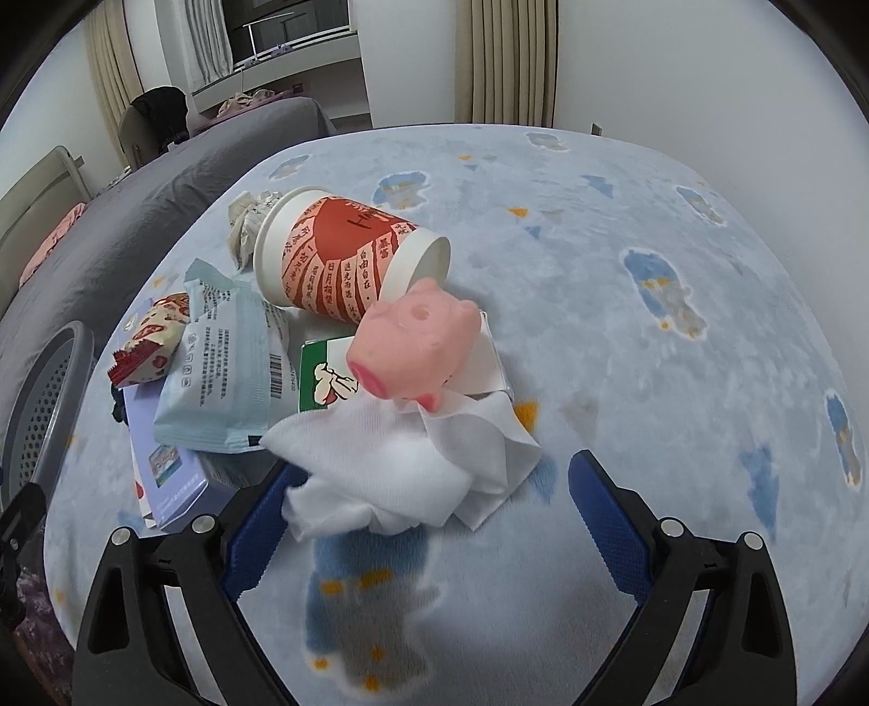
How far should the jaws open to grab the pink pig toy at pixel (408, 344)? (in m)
0.035 m
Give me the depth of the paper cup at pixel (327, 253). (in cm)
13.3 cm
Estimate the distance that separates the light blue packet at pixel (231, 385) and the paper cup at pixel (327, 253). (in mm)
68 mm
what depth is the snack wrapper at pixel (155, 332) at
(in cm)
10.0 cm
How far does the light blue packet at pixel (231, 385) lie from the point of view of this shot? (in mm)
111 mm
